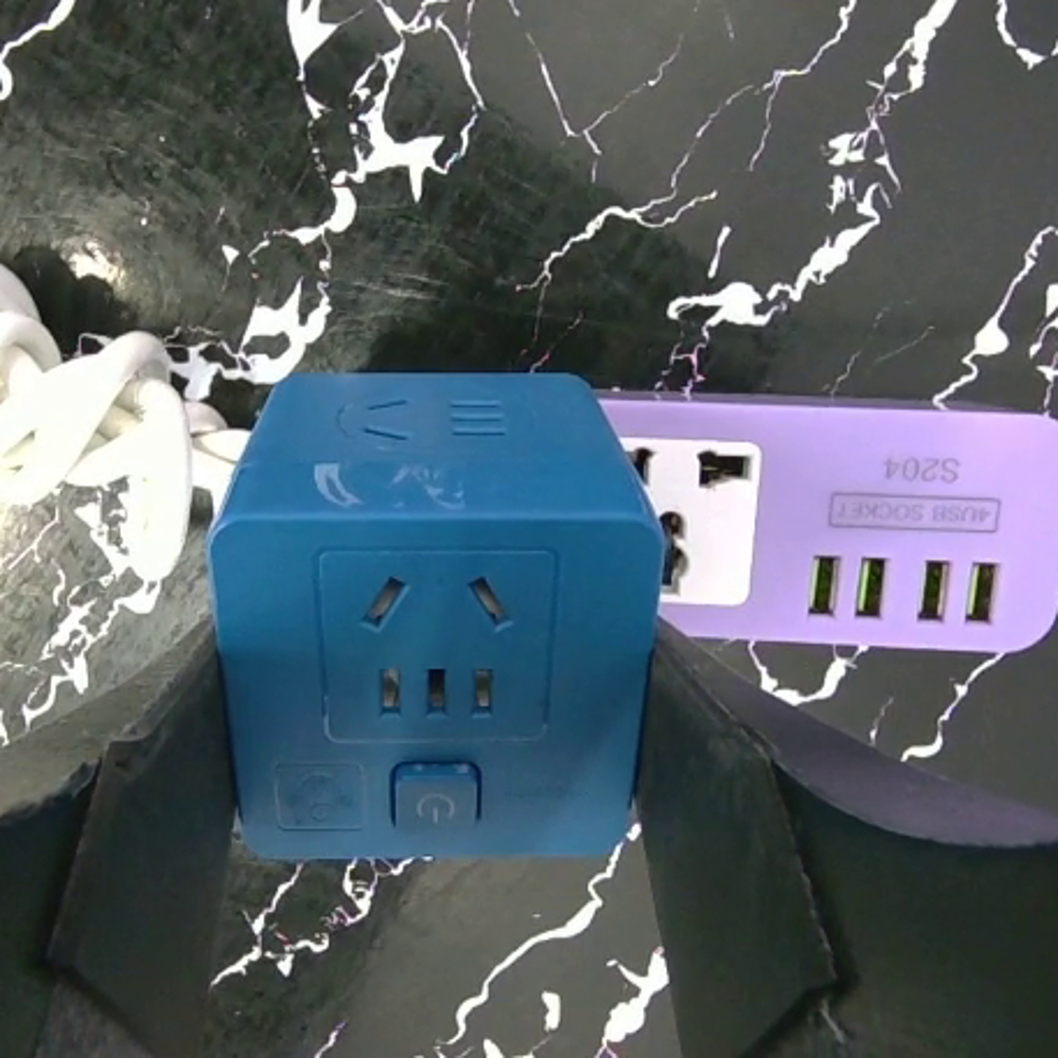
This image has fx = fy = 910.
If the mid-blue cube socket and the lilac strip swapped places, would the mid-blue cube socket end up farther from the camera than it is now?
Answer: yes
Is it untrue that the lilac strip is not left of the mid-blue cube socket?
Answer: no
If the lilac strip must leave the photo by the nearest side, which way does it travel, left or right?
Answer: right
A gripper starting at the camera moves straight at a fixed speed. Which of the lilac strip or the mid-blue cube socket takes less time to reach?
Answer: the mid-blue cube socket
